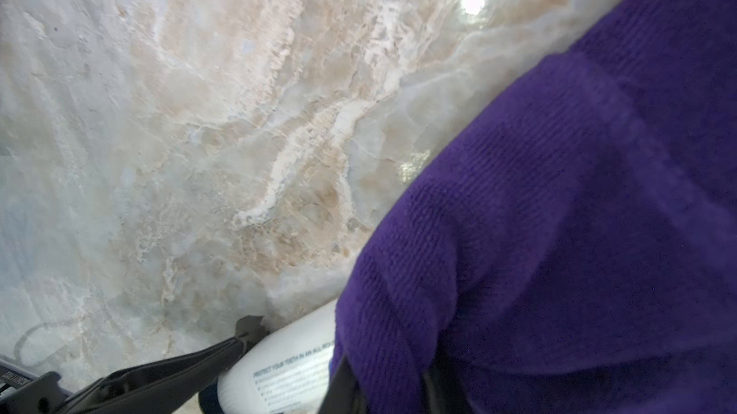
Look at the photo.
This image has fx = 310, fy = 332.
The off-center distance of the tube from the gripper centerline is 5.1 cm to the left.
To face the tube head-on, the arm should shift in its camera frame down.
